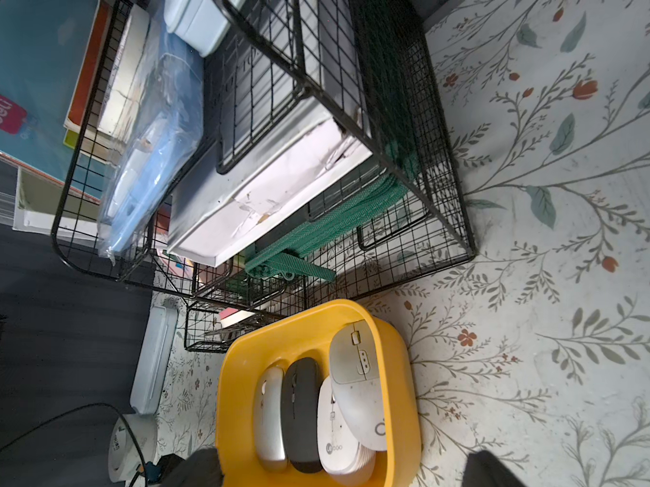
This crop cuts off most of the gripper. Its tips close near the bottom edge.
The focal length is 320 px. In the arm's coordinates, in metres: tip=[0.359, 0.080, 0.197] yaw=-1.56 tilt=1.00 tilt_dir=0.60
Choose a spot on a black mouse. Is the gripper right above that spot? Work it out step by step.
Black mouse: pixel (302, 381)
Going straight down, the gripper lands at: (525, 425)
Error right in the picture ~ -0.223 m
Error up in the picture ~ 0.032 m
Picture right, in the arm's axes = (cos(yaw), sin(yaw)) = (cos(-1.56), sin(-1.56)) = (0.011, -1.000)
Picture up, in the arm's axes = (-sin(yaw), cos(yaw)) = (1.000, 0.011)
Move = error right * picture right + error up * picture up = -0.223 * (0.011, -1.000) + 0.032 * (1.000, 0.011) = (0.030, 0.223) m
Goal = tip + move = (0.359, 0.080) + (0.030, 0.223) = (0.389, 0.303) m
Length of the move = sqrt(0.030**2 + 0.223**2) = 0.225 m
Lined up (within 0.02 m)? 0.225 >= 0.02, so no
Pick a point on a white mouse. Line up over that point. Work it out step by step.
White mouse: pixel (354, 355)
Going straight down, the gripper lands at: (525, 425)
Error right in the picture ~ -0.125 m
Error up in the picture ~ 0.051 m
Picture right, in the arm's axes = (cos(yaw), sin(yaw)) = (cos(-1.56), sin(-1.56)) = (0.011, -1.000)
Picture up, in the arm's axes = (-sin(yaw), cos(yaw)) = (1.000, 0.011)
Move = error right * picture right + error up * picture up = -0.125 * (0.011, -1.000) + 0.051 * (1.000, 0.011) = (0.050, 0.126) m
Goal = tip + move = (0.359, 0.080) + (0.050, 0.126) = (0.409, 0.206) m
Length of the move = sqrt(0.050**2 + 0.126**2) = 0.136 m
Lined up before the move (within 0.02 m)? 0.136 >= 0.02, so no
